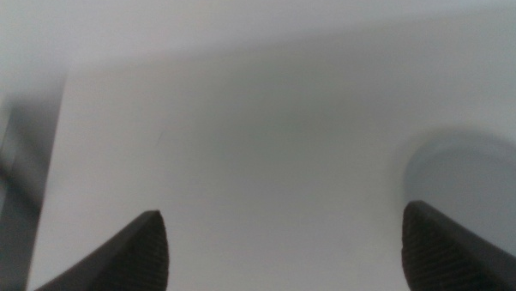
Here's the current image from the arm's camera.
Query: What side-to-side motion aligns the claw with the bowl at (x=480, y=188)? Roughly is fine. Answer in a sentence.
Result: With respect to the gripper tips, the lateral displacement of the bowl at (x=480, y=188) is 245 millimetres to the right.
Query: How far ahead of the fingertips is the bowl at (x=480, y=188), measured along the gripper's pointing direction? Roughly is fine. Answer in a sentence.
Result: The axial distance from the jaws to the bowl at (x=480, y=188) is 316 millimetres.
